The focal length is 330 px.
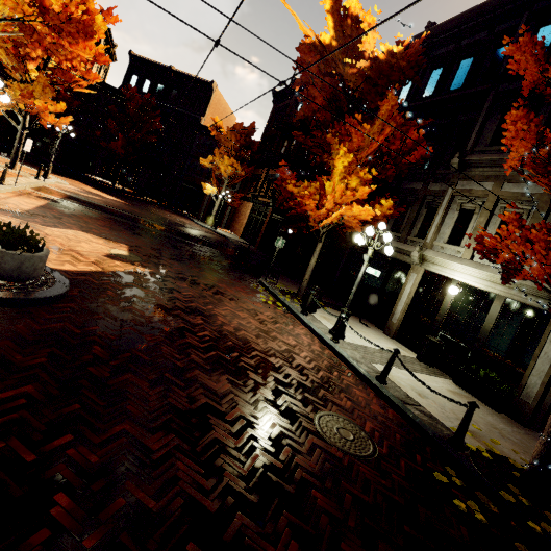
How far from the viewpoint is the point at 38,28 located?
329 inches

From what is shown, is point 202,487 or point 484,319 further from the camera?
point 484,319

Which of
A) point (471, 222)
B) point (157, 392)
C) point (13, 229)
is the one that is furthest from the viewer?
point (471, 222)

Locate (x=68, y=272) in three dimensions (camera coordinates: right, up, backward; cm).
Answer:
(-449, 9, -730)

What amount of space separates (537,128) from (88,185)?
94.1ft

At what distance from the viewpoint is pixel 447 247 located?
12039 millimetres

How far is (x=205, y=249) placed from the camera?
701 inches

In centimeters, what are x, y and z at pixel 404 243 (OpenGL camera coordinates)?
(548, 139, -1399)

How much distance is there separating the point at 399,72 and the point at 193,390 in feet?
34.7

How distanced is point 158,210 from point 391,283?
21.6 m

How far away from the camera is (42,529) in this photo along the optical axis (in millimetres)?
2516

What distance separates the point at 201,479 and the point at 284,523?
2.95 feet

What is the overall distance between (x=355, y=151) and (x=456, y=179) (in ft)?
12.9

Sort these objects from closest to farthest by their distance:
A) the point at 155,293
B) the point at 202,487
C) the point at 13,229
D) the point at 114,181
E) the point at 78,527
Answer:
the point at 78,527, the point at 202,487, the point at 13,229, the point at 155,293, the point at 114,181

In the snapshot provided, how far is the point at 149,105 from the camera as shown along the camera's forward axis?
1285 inches

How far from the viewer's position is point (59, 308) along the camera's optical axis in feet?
18.5

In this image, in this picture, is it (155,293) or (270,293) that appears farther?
(270,293)

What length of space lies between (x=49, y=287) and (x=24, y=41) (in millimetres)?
8448

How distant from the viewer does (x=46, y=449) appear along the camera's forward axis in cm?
312

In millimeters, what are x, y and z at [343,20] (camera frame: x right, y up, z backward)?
(1993, 7511, -9301)

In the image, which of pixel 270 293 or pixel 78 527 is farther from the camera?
pixel 270 293

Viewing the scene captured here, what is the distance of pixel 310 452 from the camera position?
4556 mm

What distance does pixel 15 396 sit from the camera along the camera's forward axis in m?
3.55
